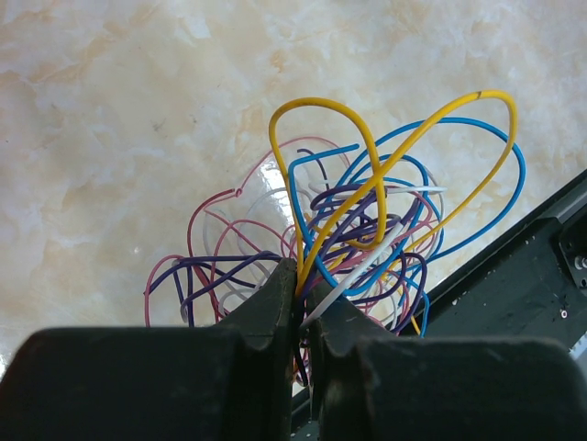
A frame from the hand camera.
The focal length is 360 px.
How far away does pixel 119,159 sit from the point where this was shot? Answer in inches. I'd say 8.2 in.
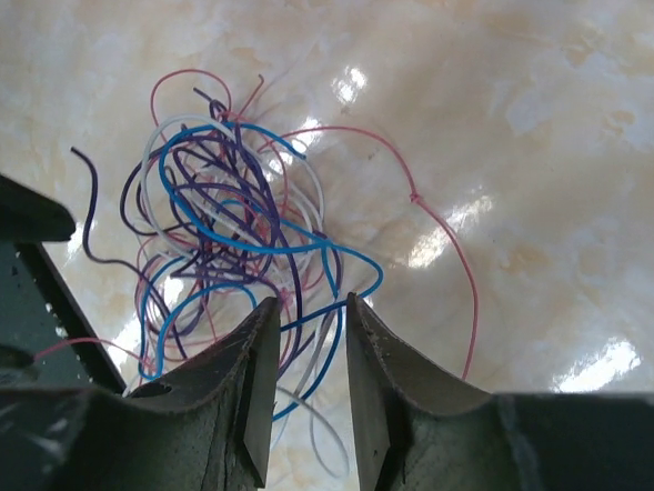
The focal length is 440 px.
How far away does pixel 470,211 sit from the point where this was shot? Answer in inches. I'd say 6.7 in.
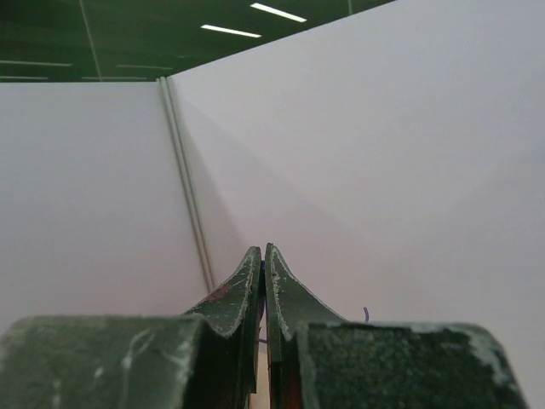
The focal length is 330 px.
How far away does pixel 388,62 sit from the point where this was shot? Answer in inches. I'd say 26.1 in.
